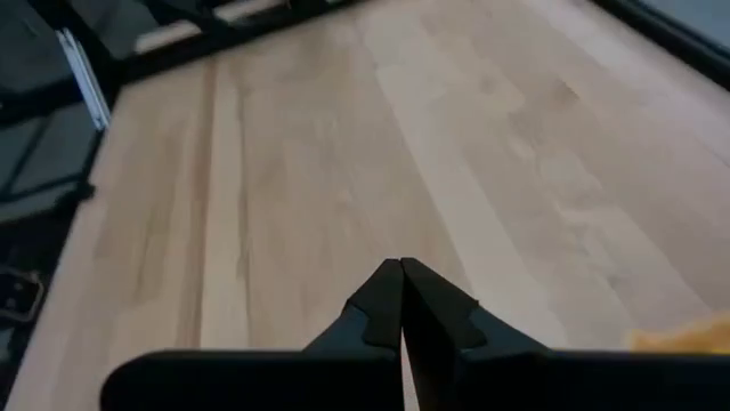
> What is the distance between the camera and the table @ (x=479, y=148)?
Around 372 mm
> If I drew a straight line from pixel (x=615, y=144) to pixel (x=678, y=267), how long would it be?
Around 126 mm
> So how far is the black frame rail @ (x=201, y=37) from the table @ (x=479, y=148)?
Around 538 mm
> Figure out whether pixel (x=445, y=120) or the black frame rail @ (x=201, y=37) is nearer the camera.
Pixel (x=445, y=120)
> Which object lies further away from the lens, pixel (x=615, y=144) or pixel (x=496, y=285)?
Pixel (x=615, y=144)
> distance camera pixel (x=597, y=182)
Around 319 mm
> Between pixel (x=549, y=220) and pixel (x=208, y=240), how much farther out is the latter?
Around 74 mm
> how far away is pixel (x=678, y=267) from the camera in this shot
Around 263 mm
